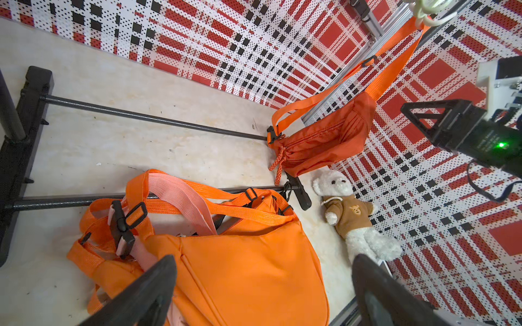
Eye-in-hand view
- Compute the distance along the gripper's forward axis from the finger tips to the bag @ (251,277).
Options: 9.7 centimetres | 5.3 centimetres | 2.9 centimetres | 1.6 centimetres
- 9.7 centimetres
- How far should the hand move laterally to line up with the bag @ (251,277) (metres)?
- 0.018 metres to the left
